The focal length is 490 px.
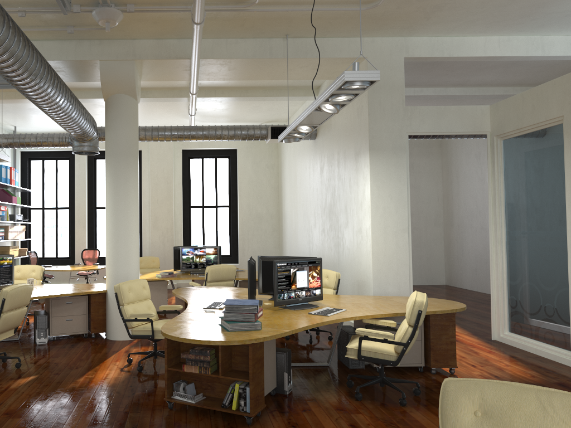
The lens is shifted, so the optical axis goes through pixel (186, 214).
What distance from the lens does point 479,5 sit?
6.26 metres

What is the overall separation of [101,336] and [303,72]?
17.2 feet

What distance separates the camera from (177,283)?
14.0m

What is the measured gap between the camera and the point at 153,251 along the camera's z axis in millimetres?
13803

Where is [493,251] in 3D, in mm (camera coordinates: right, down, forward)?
(4448, 546, 7177)

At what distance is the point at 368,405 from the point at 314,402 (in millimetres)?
480

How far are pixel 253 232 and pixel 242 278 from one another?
201 inches

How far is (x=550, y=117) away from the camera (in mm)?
6033

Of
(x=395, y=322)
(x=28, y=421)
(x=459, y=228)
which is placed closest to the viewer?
(x=28, y=421)

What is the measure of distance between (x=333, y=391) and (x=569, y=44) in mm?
6372

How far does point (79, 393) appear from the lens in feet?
16.4

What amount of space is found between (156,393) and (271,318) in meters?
1.38

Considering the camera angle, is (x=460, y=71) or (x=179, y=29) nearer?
(x=179, y=29)

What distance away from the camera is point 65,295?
712cm

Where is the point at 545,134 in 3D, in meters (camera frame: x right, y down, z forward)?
(4.52, -1.00, 6.23)

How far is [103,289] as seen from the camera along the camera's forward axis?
7.59 metres

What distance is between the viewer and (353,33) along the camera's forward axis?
280 inches

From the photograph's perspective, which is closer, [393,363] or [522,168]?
[393,363]

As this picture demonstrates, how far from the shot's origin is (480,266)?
12.3 metres

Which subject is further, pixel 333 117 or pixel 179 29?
pixel 333 117

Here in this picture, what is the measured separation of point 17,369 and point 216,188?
9387 millimetres

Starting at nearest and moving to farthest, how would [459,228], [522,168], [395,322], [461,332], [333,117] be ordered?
[395,322]
[522,168]
[461,332]
[333,117]
[459,228]

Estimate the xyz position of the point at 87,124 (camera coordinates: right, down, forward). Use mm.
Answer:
(-1708, -1537, 8492)
